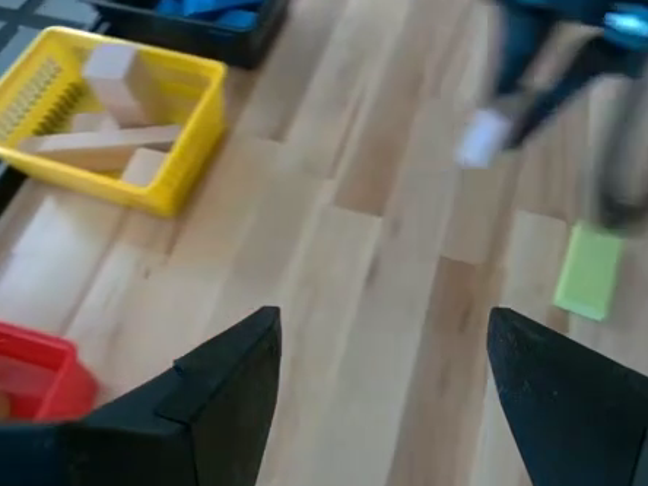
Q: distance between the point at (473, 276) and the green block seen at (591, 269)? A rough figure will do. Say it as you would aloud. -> seven centimetres
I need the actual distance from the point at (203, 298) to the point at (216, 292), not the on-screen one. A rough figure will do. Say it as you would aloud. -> one centimetre
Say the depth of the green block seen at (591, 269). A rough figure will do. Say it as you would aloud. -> twenty-nine centimetres
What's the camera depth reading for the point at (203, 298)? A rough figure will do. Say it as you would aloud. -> thirty-two centimetres
